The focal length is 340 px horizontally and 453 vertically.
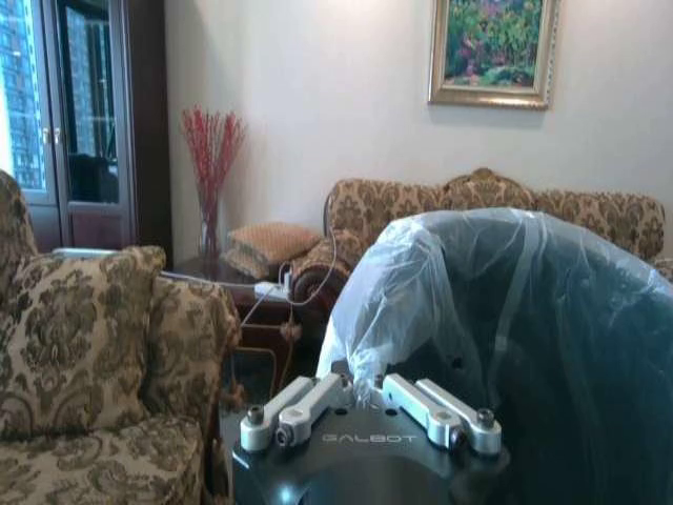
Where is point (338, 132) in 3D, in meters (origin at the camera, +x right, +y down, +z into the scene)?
(-0.029, -0.630, 2.327)

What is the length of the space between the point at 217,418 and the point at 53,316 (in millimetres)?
488

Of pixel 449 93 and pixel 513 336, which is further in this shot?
pixel 449 93

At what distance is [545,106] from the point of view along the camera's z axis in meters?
2.26

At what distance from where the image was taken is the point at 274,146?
2.35 m

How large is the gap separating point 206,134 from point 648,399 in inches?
92.52

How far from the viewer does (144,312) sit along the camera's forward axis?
3.179ft

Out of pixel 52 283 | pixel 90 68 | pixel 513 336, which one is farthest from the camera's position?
pixel 90 68

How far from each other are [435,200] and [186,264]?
1.58 m

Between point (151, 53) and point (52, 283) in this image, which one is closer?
point (52, 283)

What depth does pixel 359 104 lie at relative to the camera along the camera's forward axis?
2308mm

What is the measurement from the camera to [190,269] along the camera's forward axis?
205.4 centimetres

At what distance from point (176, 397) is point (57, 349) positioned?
30.6 centimetres

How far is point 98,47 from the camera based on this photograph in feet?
6.52

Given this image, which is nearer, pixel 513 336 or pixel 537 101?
pixel 513 336

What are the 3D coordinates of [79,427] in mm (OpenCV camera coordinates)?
(-649, 318, 835)

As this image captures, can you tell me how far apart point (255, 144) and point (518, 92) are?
1794mm

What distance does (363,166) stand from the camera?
2341 millimetres

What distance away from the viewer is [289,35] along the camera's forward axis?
228.0 cm

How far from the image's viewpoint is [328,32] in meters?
2.27

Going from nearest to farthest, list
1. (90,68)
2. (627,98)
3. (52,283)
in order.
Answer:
(52,283)
(90,68)
(627,98)

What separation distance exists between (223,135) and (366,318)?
91.52 inches

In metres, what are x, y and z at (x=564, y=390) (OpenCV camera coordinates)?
(0.161, 0.074, 0.246)
